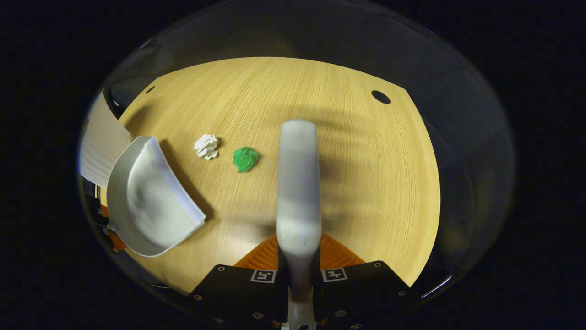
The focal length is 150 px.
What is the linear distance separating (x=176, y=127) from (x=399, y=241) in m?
0.475

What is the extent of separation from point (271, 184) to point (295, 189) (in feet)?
0.296

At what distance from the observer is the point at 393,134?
234mm

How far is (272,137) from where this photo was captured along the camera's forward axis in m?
0.214

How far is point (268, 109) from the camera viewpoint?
0.234 meters

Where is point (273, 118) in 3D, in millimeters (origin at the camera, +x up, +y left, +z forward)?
(95, 35, 228)

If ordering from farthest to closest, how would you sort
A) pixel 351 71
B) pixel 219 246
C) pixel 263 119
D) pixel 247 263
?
pixel 351 71
pixel 263 119
pixel 219 246
pixel 247 263

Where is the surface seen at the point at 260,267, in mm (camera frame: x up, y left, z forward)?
(-76, 22, 76)

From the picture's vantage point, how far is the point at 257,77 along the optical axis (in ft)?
0.897

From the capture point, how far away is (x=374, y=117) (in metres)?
0.246

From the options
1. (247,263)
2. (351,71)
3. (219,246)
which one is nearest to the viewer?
(247,263)

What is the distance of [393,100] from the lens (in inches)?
11.09

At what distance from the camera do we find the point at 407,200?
18.7cm

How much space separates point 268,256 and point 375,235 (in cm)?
16.2

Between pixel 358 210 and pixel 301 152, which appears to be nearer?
pixel 301 152

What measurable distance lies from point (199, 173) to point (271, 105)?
179 millimetres

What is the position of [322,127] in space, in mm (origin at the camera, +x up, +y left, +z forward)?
(76, -46, 226)

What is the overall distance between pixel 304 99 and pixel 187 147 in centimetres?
23.7

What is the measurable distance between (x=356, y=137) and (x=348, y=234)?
171mm

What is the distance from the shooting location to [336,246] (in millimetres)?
100

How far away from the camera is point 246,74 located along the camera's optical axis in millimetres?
281

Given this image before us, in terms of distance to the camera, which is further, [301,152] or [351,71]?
[351,71]

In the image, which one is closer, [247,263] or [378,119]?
[247,263]
